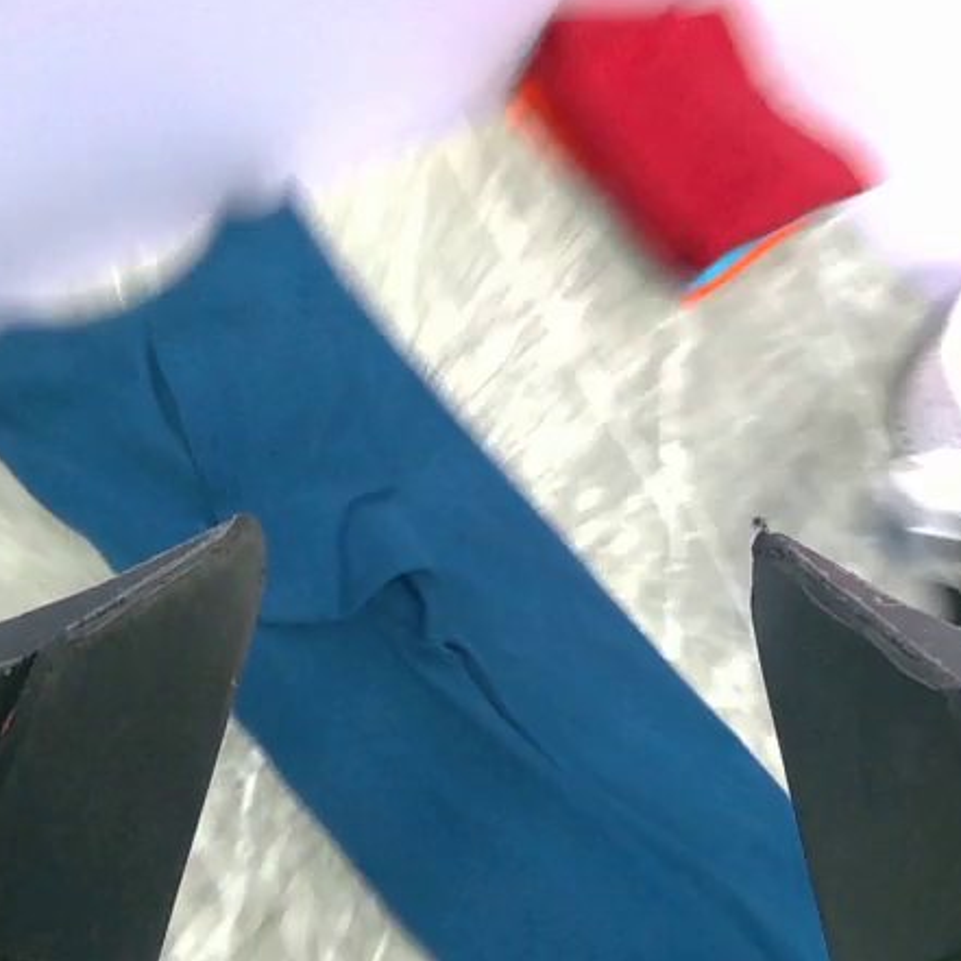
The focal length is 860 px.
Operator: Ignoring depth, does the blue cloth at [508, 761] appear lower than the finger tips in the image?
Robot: yes
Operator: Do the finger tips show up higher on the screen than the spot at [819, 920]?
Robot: yes
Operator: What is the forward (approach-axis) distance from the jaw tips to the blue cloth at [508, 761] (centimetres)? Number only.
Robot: 6.4
